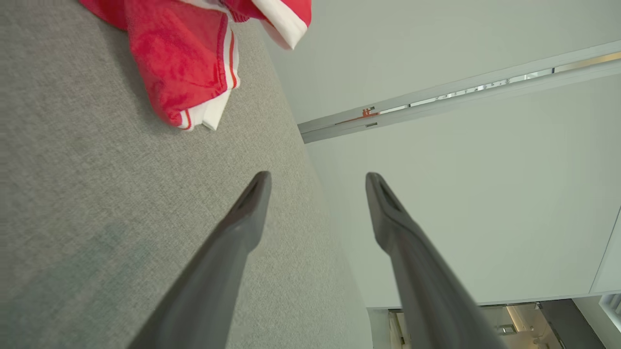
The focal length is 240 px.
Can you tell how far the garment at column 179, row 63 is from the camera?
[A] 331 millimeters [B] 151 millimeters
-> B
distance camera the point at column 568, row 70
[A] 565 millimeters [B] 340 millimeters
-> A
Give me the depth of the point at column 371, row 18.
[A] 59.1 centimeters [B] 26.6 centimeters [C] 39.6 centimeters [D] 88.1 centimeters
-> A
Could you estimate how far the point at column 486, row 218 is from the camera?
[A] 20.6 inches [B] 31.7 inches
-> B
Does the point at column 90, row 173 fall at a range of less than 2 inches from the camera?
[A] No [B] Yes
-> A
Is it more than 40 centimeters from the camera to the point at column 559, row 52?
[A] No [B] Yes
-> B
